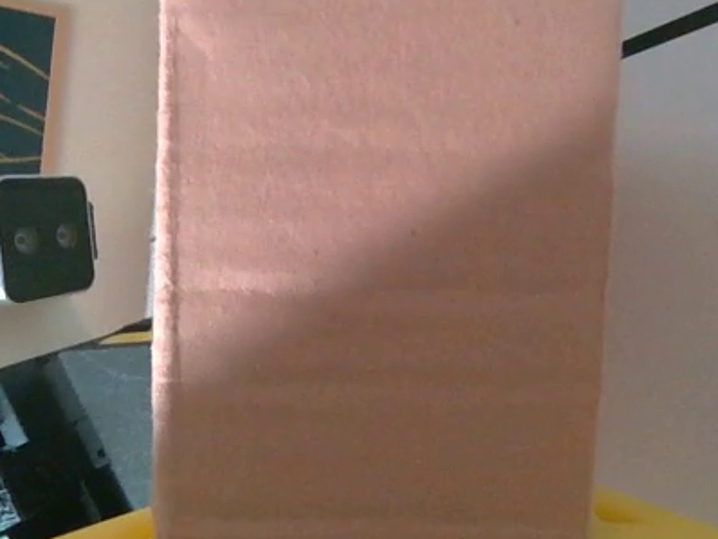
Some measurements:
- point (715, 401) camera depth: 12.9 cm.
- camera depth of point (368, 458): 6.5 cm.
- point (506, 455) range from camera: 6.5 cm.
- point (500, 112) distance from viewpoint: 6.3 cm.
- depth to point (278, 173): 6.4 cm.
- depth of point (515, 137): 6.3 cm.
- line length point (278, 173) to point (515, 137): 2.1 cm.
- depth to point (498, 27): 6.2 cm.
